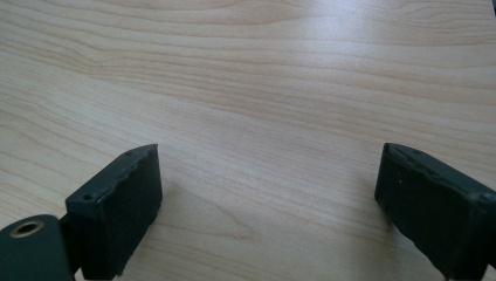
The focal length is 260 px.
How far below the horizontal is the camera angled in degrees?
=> 62
